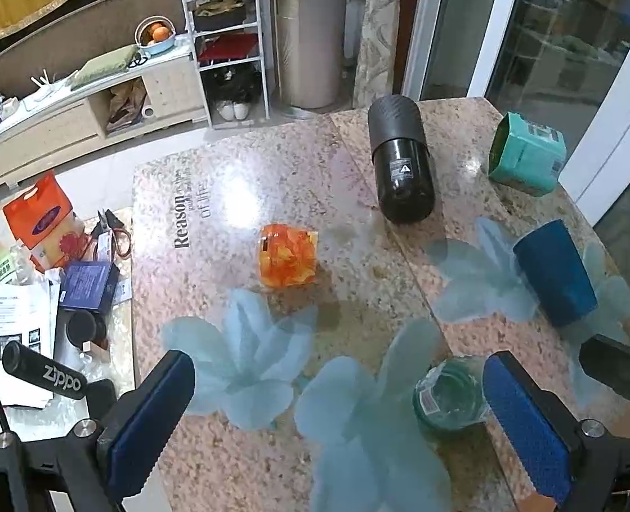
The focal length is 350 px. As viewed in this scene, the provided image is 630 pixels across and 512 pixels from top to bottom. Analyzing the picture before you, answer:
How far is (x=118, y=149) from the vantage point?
5.247 feet

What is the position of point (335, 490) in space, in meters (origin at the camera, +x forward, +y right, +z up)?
(0.262, 0.015, -0.214)

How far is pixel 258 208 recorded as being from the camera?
42.9 centimetres

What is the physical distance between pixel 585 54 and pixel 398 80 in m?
1.50

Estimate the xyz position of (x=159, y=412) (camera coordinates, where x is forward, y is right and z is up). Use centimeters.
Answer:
(8.6, -4.6, -4.5)

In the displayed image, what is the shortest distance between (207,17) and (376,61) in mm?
783

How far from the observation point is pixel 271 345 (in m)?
0.34

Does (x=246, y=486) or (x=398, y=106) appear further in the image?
(x=398, y=106)

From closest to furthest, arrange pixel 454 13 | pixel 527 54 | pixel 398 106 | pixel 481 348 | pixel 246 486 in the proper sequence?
pixel 246 486, pixel 481 348, pixel 398 106, pixel 454 13, pixel 527 54

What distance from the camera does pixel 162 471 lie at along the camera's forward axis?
26.9 centimetres

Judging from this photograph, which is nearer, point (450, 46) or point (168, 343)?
point (168, 343)

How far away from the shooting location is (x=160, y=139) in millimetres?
1613

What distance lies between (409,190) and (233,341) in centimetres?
24.4

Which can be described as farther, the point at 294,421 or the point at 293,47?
the point at 293,47

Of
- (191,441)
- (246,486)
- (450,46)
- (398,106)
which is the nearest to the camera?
(246,486)

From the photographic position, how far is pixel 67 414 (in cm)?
53.6

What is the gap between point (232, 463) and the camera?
0.28m

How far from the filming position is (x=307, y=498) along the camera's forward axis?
25.9 cm

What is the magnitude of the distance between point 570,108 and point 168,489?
9.621ft

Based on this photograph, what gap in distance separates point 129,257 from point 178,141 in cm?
106.1

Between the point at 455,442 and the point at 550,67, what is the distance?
2392 millimetres

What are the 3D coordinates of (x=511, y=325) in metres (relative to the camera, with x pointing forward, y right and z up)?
(0.338, 0.219, -0.079)

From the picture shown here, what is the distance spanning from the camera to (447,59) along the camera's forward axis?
142.6 cm
